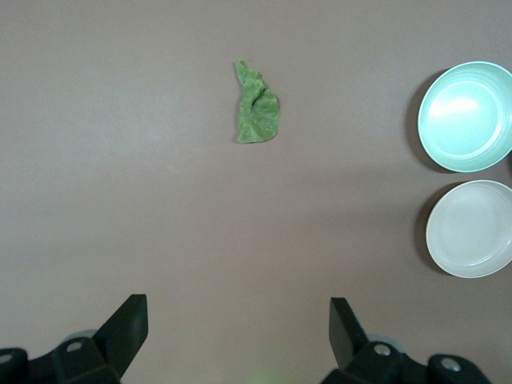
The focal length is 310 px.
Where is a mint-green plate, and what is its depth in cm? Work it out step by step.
Location: (465, 116)
Edge pixels: (464, 63), (464, 171)
Apparent size = 171 − 63 = 108 px
True size ≈ 19.5 cm
Distance = focal length × true size / apparent size = 310 × 19.5 / 108 = 56.0 cm
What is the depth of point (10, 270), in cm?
62.8
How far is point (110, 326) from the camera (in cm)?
12.1
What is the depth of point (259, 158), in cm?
59.7
